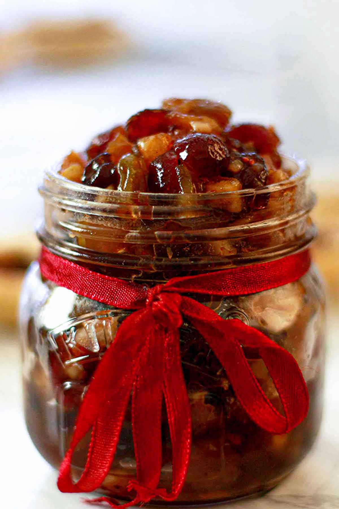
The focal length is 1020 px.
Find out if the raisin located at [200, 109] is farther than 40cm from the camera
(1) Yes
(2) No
(2) No
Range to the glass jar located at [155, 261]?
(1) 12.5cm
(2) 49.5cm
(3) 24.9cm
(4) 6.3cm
(3) 24.9cm
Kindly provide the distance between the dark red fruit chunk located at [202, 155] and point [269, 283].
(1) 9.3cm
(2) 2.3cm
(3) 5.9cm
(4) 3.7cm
(4) 3.7cm
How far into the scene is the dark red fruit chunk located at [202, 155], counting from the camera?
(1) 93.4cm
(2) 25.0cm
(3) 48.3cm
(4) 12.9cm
(2) 25.0cm
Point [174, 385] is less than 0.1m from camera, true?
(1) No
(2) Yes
(1) No
